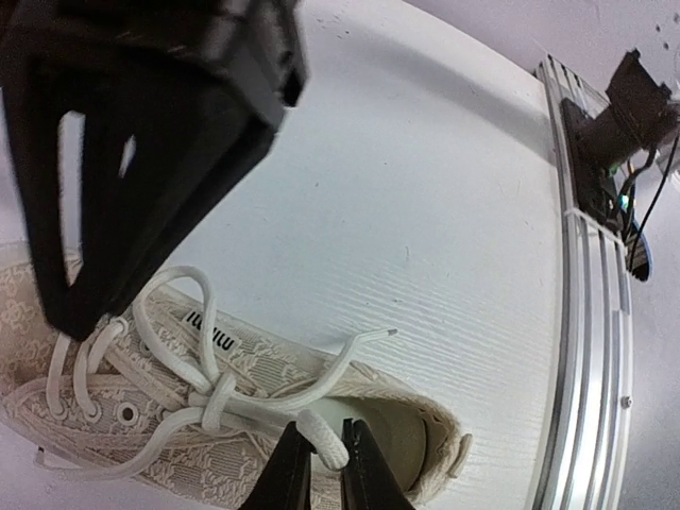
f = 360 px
Pick the nearer of the spot at (x=184, y=346) and the spot at (x=534, y=125).
[A] the spot at (x=534, y=125)
[B] the spot at (x=184, y=346)
Answer:
B
Estimate the camera's range to the spot at (x=497, y=359).
[A] 16.6 in
[B] 8.6 in
[C] 31.9 in
Answer:
B
Tell me the distance from the viewpoint to the spot at (x=521, y=180).
[A] 5.8 in
[B] 2.8 in
[C] 24.6 in
[D] 12.0 in
Answer:
D
How far would I have to move to get from the spot at (x=201, y=35) to the spot at (x=521, y=180) in a straight line?
[A] 7.3 in
[B] 4.2 in
[C] 2.4 in
[D] 12.9 in
Answer:
D
If I'm looking through this camera, how far away is the spot at (x=201, y=35)?
[A] 1.0 in
[B] 1.9 in
[C] 0.6 in
Answer:
B
Camera-to-spot at (x=537, y=77) range?
[A] 51.8 in
[B] 17.3 in
[C] 29.9 in
[D] 10.0 in
Answer:
B
How much distance separates the camera from the spot at (x=396, y=426)?
[A] 13.3 in
[B] 5.6 in
[C] 20.5 in
[D] 8.6 in
Answer:
B
